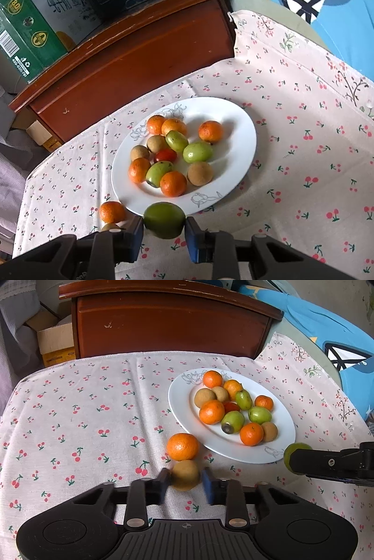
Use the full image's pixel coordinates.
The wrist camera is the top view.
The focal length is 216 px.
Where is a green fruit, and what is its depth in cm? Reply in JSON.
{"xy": [164, 220], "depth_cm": 13.4}
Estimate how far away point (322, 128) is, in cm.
21.0
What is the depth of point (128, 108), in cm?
42.4
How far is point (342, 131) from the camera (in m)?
0.190
